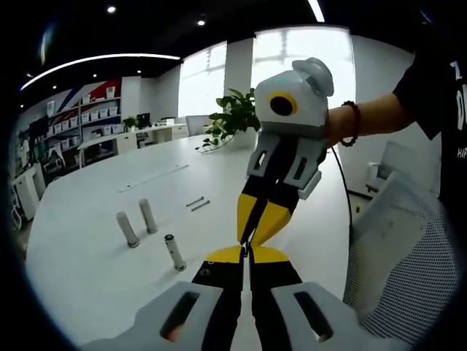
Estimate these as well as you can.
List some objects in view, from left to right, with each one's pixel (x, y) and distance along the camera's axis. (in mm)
1. green potted plant: [130, 123], 2491 mm
2. silver metal cylinder: [133, 240], 200 mm
3. silver metal cylinder: [144, 205], 220 mm
4. computer monitor: [144, 120], 3000 mm
5. silver metal cylinder: [179, 265], 179 mm
6. green potted plant: [238, 121], 788 mm

